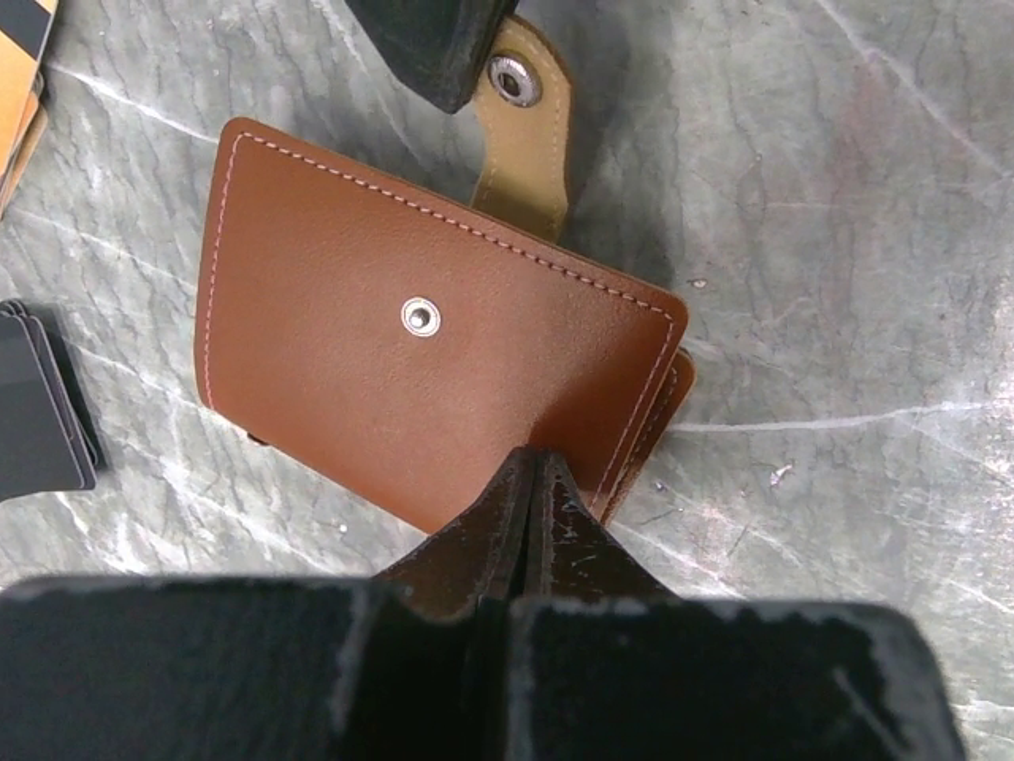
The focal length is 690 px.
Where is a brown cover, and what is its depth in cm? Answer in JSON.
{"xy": [548, 368], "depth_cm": 14.2}
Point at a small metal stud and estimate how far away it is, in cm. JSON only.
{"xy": [419, 309], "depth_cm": 14.5}
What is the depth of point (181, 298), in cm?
18.4
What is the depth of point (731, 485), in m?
0.16
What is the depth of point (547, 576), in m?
0.08
